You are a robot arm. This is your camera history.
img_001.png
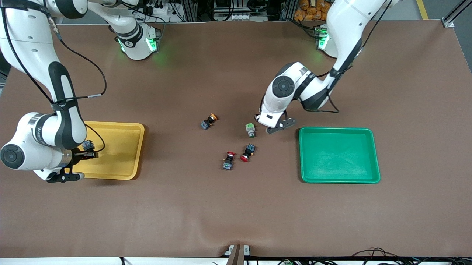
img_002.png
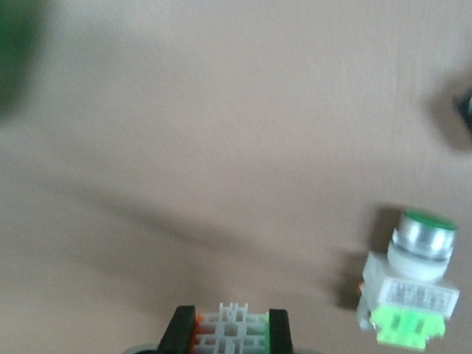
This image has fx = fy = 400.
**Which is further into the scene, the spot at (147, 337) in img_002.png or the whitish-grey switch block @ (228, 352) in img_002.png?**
The spot at (147, 337) in img_002.png

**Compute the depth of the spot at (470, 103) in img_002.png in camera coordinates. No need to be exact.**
Roughly 17 cm

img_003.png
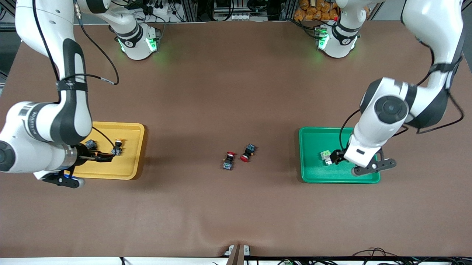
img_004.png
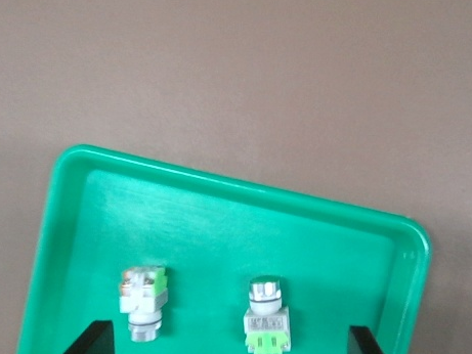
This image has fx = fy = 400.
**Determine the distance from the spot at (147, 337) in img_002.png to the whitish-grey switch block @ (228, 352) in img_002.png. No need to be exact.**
Roughly 10 cm

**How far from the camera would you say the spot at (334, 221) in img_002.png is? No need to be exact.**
Roughly 20 cm

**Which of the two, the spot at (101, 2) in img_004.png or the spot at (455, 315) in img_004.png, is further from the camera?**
The spot at (101, 2) in img_004.png

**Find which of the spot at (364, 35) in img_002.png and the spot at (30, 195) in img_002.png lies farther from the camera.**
The spot at (30, 195) in img_002.png

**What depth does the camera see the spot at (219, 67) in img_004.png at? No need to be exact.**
Roughly 37 cm

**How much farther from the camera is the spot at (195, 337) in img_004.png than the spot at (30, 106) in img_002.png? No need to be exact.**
17 cm

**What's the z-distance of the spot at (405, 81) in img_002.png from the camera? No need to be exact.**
Roughly 18 cm

